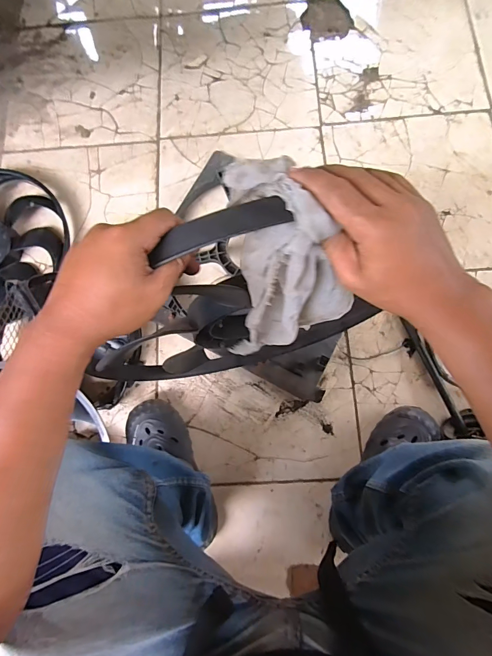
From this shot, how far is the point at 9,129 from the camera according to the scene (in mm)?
885

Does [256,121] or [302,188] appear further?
[256,121]

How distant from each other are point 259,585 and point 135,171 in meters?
0.914

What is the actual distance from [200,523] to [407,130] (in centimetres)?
92.8

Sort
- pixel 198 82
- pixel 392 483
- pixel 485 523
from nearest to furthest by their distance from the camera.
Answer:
pixel 485 523 < pixel 392 483 < pixel 198 82

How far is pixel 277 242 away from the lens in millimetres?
284

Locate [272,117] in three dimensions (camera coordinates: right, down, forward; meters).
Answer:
(0.064, -0.511, 0.868)

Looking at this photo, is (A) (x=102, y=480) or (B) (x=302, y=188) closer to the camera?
(B) (x=302, y=188)

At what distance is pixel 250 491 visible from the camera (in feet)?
2.274

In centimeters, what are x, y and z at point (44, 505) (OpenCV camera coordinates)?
(-14.3, 12.6, 25.4)

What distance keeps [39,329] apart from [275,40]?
3.261 feet

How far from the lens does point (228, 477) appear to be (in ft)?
2.300

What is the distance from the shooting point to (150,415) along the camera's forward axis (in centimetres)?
68.5

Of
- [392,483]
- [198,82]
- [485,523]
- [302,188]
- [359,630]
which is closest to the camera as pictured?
[302,188]

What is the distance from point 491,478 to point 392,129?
0.813 meters

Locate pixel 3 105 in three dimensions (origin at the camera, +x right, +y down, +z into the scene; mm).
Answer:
(-604, -555, 893)

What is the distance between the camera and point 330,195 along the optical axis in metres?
0.246

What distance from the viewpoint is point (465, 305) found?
24.9cm

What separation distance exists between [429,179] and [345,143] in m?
0.210

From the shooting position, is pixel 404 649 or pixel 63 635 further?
pixel 404 649

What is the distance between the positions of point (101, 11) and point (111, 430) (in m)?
1.045

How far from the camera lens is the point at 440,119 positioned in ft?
2.709

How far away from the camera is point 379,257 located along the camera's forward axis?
9.99 inches
